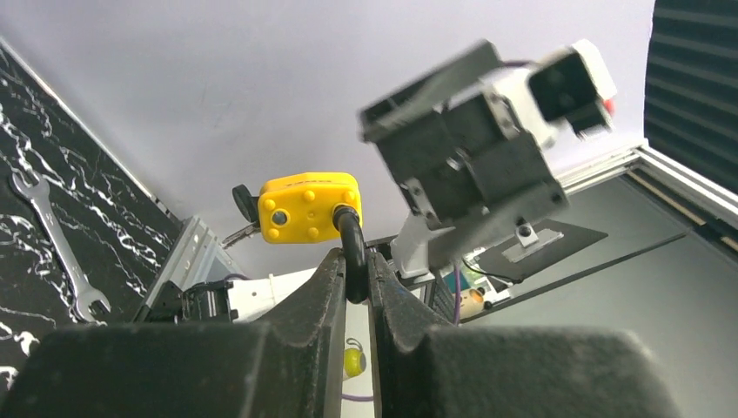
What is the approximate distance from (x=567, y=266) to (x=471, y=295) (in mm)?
945

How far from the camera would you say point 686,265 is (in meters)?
3.01

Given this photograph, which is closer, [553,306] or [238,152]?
[238,152]

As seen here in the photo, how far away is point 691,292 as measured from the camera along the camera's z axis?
2.86 metres

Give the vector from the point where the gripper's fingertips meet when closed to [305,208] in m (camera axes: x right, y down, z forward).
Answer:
(-0.022, -0.019, 0.017)

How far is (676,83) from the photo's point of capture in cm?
236.6

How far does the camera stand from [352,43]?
0.64m

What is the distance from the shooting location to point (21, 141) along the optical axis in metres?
0.52

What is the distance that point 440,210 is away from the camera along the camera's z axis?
0.28 m

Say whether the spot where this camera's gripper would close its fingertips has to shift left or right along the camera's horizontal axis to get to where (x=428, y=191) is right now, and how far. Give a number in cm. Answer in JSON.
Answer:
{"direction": "right", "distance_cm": 5.2}

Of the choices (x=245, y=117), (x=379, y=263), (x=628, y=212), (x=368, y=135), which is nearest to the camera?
(x=379, y=263)

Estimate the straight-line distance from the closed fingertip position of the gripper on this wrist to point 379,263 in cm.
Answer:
2.7

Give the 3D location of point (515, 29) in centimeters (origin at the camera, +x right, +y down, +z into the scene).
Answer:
(26.3, -31.4, 63.9)

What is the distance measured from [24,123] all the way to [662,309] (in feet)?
12.07

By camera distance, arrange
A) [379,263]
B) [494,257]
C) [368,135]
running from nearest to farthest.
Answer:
[379,263]
[368,135]
[494,257]

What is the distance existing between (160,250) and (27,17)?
0.41 meters

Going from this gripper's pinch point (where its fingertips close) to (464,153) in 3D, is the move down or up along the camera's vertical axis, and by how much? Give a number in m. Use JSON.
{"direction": "up", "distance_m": 0.060}

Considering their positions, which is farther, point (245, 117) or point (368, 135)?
point (245, 117)

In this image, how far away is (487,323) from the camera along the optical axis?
295.7 centimetres

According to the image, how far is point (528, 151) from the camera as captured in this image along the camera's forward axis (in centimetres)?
25.6

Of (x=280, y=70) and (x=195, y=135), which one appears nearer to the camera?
(x=280, y=70)

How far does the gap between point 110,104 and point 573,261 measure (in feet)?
11.52

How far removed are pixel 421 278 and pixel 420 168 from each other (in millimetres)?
377

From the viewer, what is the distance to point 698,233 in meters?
3.00

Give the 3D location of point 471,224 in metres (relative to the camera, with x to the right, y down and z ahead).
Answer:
(0.067, 0.007, 0.231)

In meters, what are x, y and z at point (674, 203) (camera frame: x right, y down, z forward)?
(2.607, -0.077, 3.095)

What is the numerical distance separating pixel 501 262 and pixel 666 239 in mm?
3281
